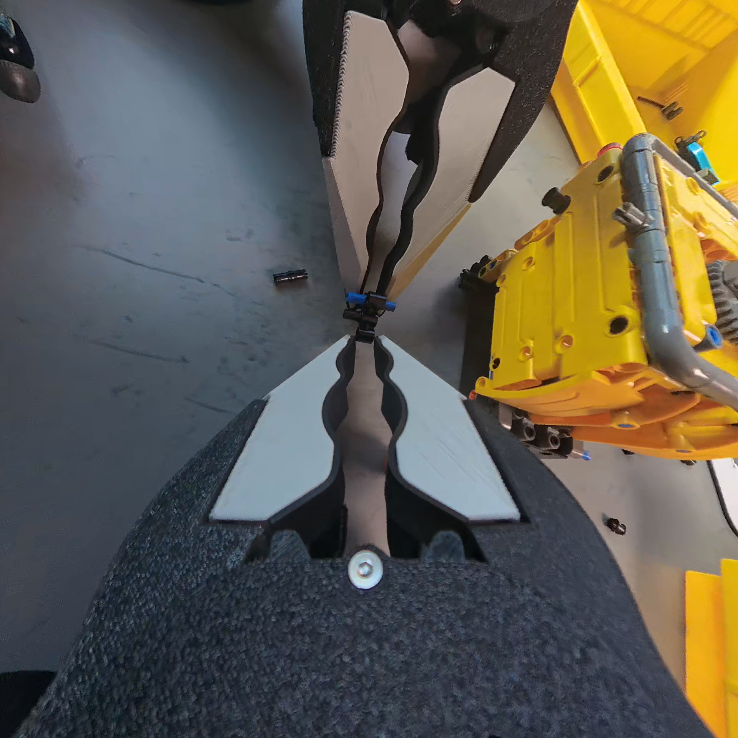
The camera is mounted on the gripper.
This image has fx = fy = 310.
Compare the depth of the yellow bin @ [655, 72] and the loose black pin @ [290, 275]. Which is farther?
the yellow bin

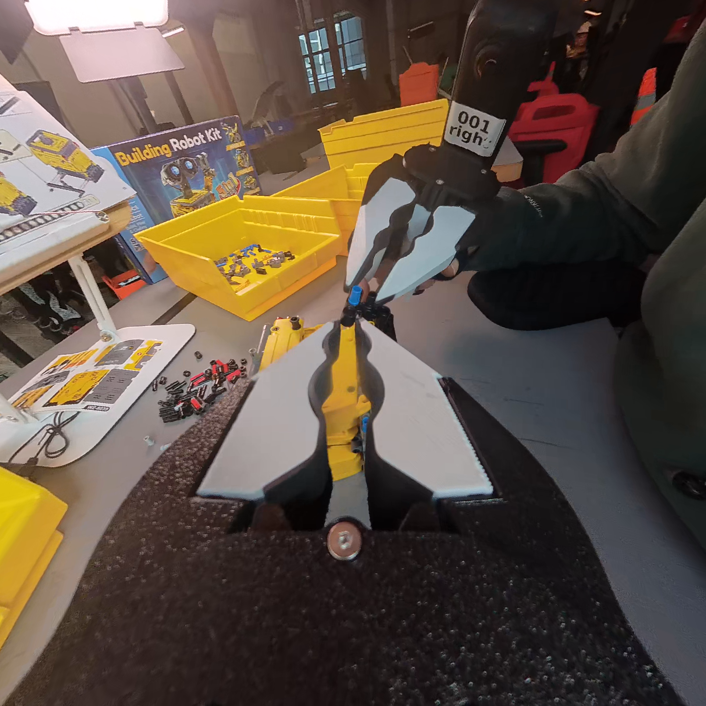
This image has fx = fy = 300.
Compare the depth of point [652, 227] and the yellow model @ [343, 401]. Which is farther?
point [652, 227]

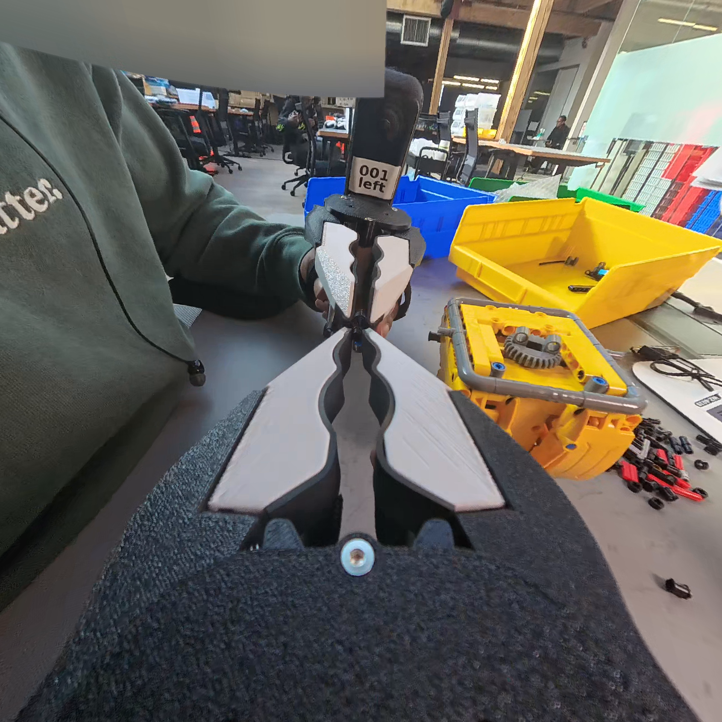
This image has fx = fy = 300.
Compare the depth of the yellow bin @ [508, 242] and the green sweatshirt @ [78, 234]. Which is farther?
the yellow bin

